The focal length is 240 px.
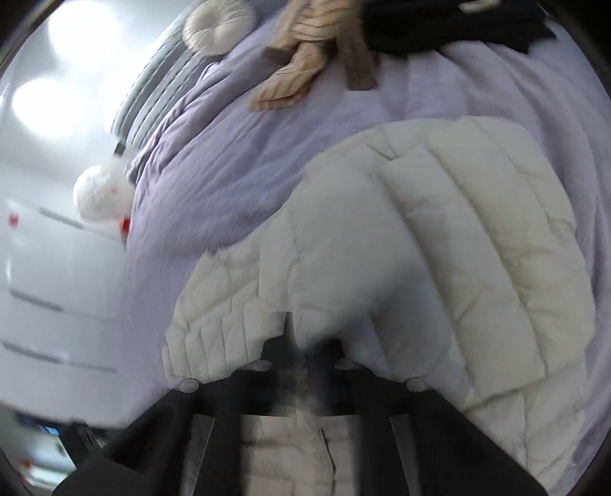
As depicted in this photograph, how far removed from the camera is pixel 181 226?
0.437 metres

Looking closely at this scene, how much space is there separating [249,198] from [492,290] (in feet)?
1.006

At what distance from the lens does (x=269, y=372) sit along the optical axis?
83mm

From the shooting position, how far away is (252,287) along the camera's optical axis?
24.7 cm

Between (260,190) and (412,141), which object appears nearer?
(412,141)

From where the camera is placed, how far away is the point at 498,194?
98 mm

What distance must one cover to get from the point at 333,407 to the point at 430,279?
88 mm

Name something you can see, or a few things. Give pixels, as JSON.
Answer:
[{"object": "white stuffed toy", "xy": [99, 190]}]

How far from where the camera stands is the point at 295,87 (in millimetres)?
318

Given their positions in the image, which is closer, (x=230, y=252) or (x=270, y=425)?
(x=270, y=425)

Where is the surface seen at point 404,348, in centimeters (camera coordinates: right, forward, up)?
(6.1, 12.3, -5.2)

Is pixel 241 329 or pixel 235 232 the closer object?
pixel 241 329

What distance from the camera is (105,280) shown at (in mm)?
1335

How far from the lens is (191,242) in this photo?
40.4 centimetres

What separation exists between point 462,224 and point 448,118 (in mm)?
122

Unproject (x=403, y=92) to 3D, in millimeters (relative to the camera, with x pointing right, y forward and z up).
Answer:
(119, 203, 194)

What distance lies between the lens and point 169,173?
800mm

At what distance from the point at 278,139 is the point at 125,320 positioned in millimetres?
780
